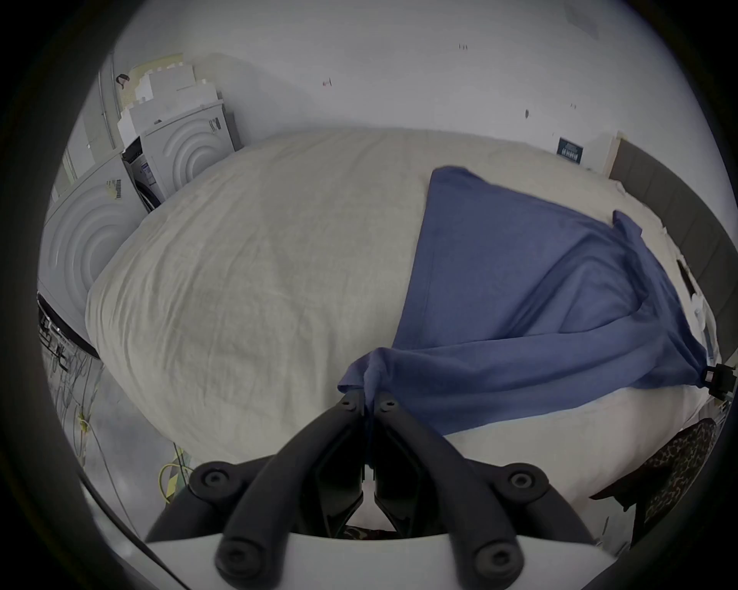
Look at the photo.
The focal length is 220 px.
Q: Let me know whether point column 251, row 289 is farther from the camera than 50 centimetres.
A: no
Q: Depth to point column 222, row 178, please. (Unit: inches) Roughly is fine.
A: around 20 inches
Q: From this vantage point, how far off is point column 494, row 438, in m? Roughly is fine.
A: around 0.12 metres
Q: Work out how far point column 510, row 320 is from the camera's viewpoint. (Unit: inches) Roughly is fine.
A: around 7 inches
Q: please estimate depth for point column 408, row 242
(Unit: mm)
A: around 242 millimetres
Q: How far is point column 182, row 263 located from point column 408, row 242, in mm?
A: around 343 millimetres
